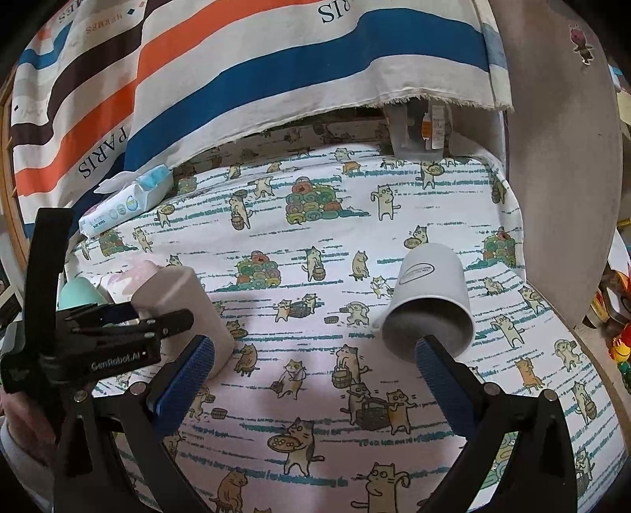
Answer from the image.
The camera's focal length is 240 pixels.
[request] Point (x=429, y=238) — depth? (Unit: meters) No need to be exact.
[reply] 0.33 m
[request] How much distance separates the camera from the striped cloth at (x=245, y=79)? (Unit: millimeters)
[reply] 250 mm
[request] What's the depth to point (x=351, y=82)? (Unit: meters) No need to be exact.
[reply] 0.26 m
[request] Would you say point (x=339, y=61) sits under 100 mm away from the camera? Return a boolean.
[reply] false
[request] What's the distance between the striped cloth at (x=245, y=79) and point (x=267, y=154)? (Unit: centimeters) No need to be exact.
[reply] 17 cm
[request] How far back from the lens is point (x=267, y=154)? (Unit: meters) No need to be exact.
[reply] 0.42 m
